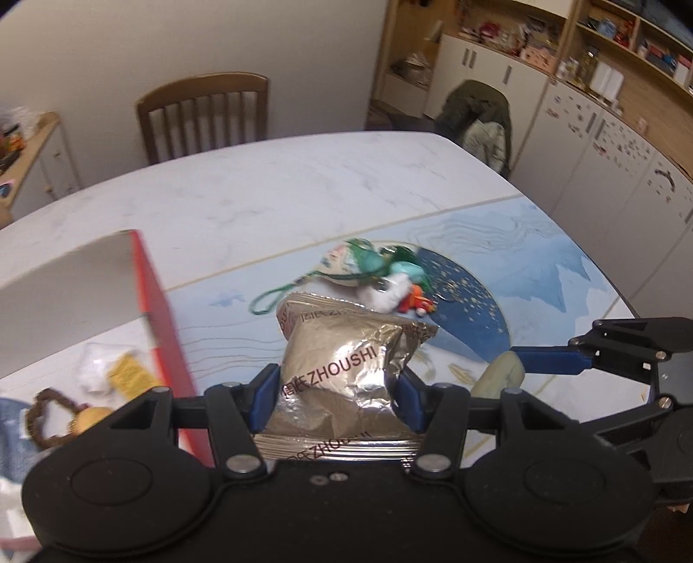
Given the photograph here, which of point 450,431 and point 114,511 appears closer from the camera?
point 114,511

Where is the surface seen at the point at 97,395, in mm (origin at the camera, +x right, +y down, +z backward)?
(-225, 93, -226)

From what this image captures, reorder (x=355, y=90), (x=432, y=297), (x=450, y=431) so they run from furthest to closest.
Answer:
(x=355, y=90) > (x=432, y=297) > (x=450, y=431)

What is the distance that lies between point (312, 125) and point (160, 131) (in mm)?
639

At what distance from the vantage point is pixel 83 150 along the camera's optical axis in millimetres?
766

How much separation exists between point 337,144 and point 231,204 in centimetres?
26.1

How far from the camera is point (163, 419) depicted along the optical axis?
7.3 cm

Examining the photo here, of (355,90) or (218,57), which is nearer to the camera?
(218,57)

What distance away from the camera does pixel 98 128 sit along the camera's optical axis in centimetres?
74.9

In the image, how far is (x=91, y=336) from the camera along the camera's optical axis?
0.847 feet

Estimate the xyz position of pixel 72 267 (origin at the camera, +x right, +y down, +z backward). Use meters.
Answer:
(-0.226, -0.023, -0.203)

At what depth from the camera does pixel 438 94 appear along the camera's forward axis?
2.14 meters

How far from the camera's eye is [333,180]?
18.90 inches

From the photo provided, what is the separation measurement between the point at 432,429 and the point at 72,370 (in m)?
0.33

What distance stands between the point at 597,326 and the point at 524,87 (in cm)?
216.6

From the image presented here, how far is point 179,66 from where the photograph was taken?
765mm

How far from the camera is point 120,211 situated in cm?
38.4

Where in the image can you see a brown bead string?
(47, 415)

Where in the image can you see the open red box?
[160, 320]

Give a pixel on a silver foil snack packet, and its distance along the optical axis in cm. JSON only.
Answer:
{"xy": [341, 368], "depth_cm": 12.8}
